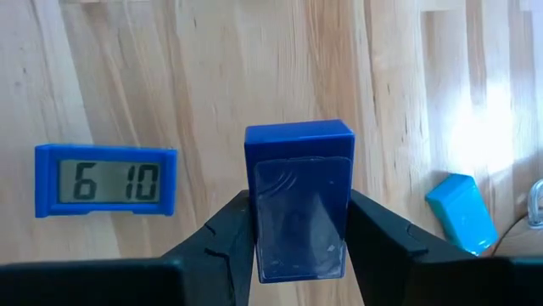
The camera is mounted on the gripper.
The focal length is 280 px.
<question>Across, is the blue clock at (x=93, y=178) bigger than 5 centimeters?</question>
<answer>No.</answer>
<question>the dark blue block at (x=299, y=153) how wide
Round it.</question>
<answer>3 centimeters.</answer>
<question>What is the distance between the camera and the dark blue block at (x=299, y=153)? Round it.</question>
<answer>8 centimeters.</answer>
